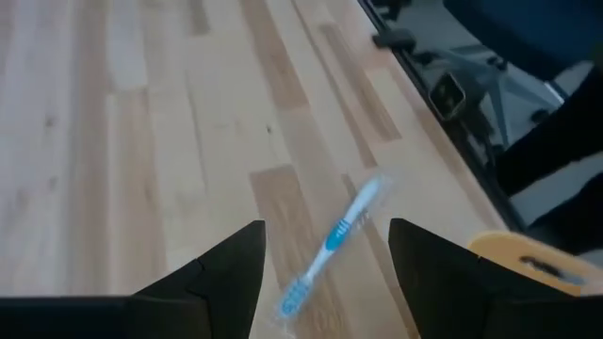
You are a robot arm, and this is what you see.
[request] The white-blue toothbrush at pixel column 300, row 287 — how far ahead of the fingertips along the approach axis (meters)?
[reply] 0.113
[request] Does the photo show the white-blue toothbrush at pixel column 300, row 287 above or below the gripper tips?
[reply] below
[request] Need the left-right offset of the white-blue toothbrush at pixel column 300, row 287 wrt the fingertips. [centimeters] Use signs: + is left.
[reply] 1.3
